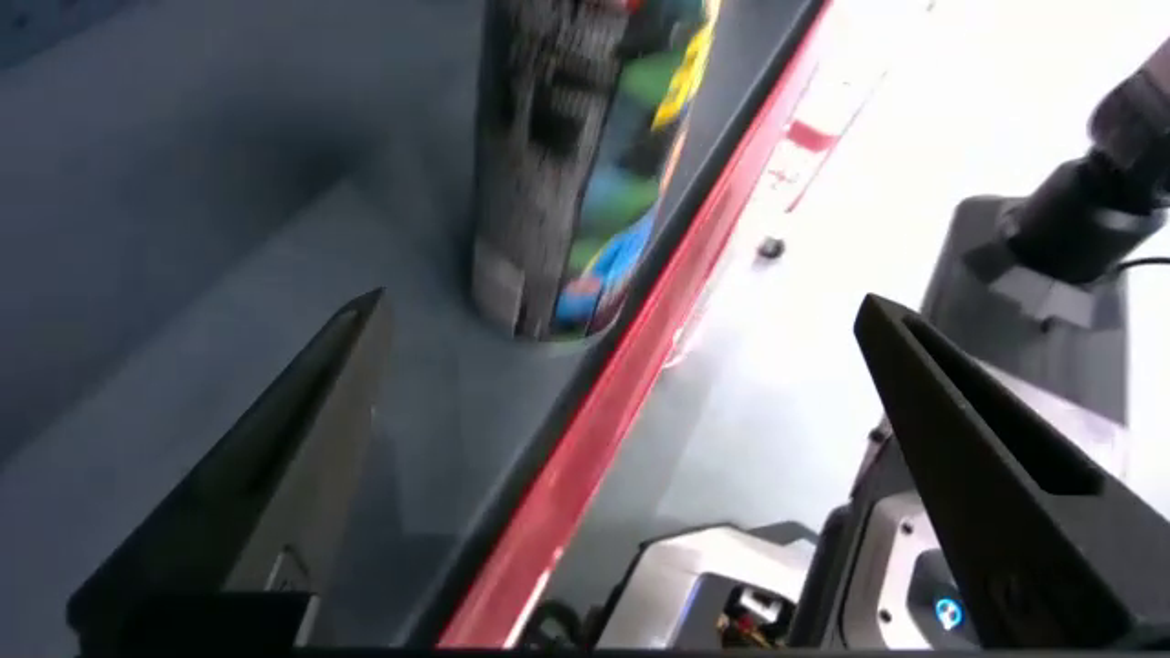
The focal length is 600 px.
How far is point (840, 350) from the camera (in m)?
1.505
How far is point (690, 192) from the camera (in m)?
0.298
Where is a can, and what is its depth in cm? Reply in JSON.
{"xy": [595, 63], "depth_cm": 14.0}
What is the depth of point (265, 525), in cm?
7.4
